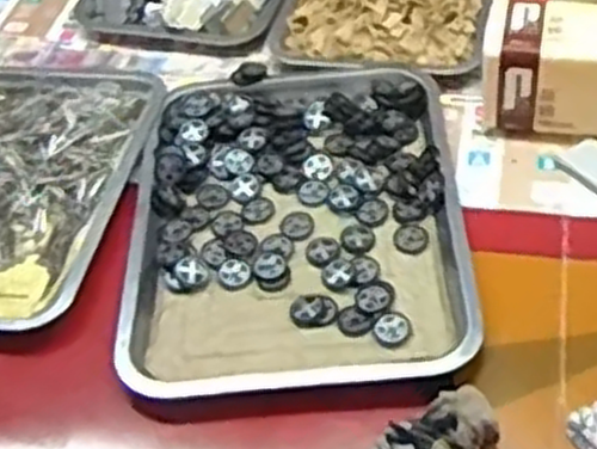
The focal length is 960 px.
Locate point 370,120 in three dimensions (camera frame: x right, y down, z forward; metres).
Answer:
(0.064, -0.093, 0.846)

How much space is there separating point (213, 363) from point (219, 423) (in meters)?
0.048

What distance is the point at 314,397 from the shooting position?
666 mm

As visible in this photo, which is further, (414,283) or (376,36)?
(376,36)

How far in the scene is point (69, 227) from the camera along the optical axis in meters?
0.800

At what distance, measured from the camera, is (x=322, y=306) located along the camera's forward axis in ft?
2.345

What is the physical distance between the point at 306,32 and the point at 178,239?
0.919 ft

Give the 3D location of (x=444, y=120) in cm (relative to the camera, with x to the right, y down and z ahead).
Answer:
(13.1, -9.4, 85.2)

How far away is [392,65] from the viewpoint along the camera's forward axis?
892 millimetres

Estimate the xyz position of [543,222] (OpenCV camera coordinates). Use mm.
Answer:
(197, -1, 759)

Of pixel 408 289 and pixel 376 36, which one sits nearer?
pixel 408 289

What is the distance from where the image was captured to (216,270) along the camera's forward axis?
0.753 m

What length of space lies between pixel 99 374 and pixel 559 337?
12.94 inches

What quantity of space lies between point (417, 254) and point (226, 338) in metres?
0.161

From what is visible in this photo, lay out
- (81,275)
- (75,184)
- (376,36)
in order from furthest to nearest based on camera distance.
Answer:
(376,36)
(75,184)
(81,275)

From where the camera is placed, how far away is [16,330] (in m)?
0.725

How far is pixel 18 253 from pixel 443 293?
34.6cm

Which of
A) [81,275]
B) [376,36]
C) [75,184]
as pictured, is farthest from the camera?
[376,36]

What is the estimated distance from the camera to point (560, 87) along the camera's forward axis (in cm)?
79.0

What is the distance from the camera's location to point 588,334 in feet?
2.207

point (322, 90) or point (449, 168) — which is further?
point (322, 90)

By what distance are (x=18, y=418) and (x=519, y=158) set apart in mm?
448

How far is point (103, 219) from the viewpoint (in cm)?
79.6
